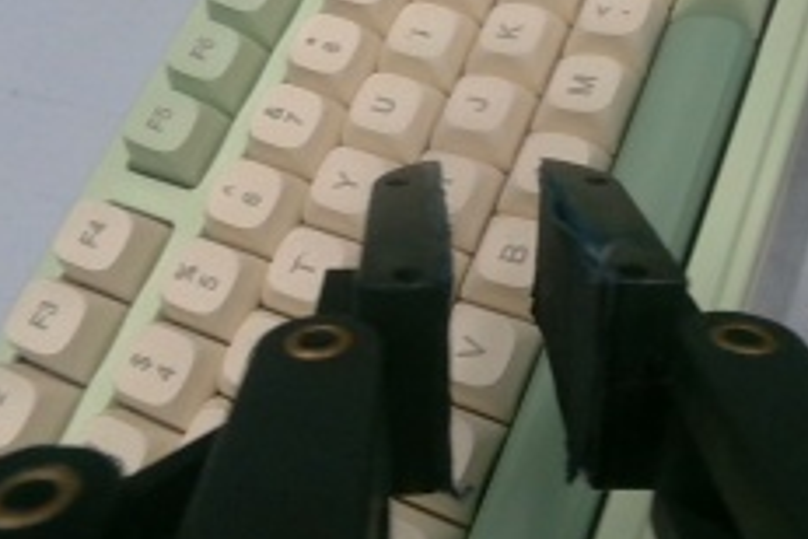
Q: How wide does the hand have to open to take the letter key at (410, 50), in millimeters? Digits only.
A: 17
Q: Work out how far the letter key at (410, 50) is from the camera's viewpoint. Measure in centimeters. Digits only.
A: 16.1
